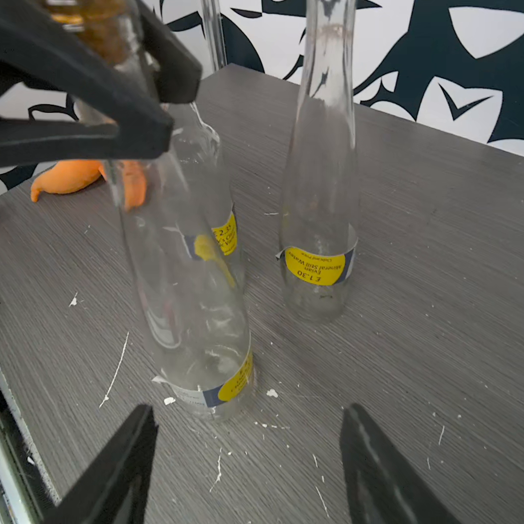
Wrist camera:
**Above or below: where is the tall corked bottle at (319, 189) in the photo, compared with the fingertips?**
above

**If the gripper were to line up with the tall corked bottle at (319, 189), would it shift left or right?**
right

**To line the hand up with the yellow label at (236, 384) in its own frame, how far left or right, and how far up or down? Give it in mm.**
14 left, 120 down

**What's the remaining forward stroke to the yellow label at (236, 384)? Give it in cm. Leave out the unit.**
11.2

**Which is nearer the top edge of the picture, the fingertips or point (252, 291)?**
point (252, 291)

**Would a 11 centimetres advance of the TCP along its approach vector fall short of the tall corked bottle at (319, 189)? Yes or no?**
yes

